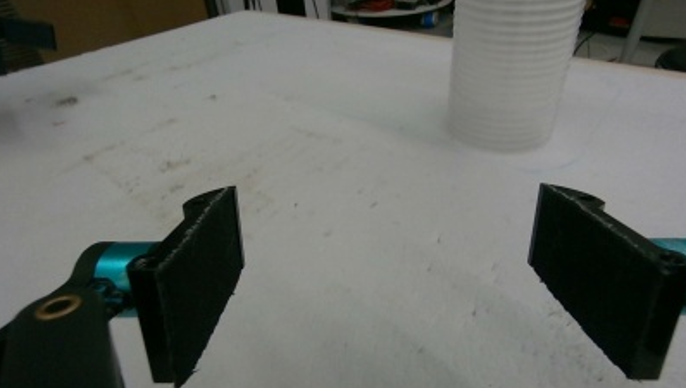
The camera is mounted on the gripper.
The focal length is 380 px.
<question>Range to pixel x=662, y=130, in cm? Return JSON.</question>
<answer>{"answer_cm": 24.3}</answer>
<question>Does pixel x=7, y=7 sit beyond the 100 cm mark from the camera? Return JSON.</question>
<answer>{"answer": true}</answer>
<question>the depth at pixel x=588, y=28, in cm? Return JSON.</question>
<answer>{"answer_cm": 230.0}</answer>
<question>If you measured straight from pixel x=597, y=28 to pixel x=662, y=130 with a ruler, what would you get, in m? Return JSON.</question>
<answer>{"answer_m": 2.630}</answer>
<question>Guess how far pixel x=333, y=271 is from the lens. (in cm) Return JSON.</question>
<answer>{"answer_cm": 17.5}</answer>
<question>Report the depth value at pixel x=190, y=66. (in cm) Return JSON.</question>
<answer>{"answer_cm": 43.2}</answer>
